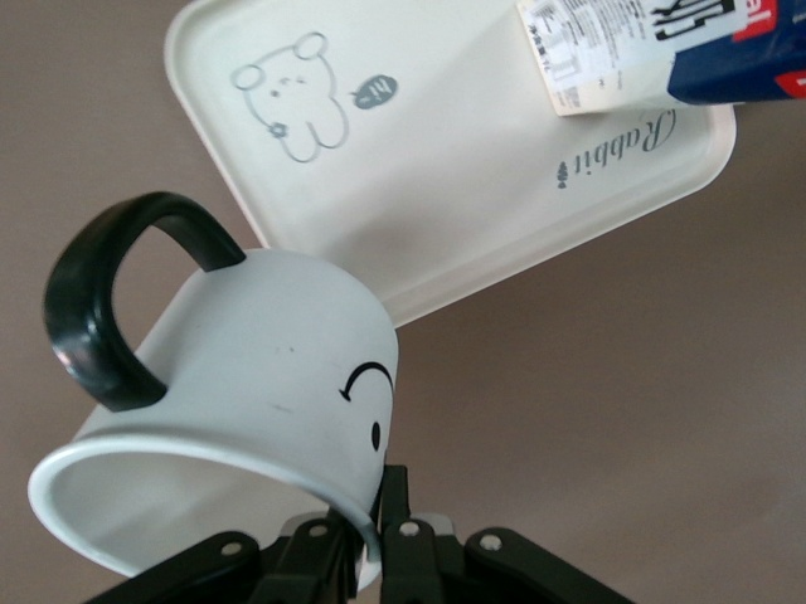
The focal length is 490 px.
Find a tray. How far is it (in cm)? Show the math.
Pixel: (387, 141)
Endpoints: (215, 162), (726, 162)
Apparent size = 726 − 215 = 511 px
True size ≈ 32.8 cm
Distance from the camera = focal length × true size ÷ apparent size = 490 × 32.8 ÷ 511 = 31.5 cm
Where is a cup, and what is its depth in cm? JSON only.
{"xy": [244, 418], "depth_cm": 10.4}
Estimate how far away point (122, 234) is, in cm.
10.1
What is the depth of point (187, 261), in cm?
31.6
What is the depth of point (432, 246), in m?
0.326
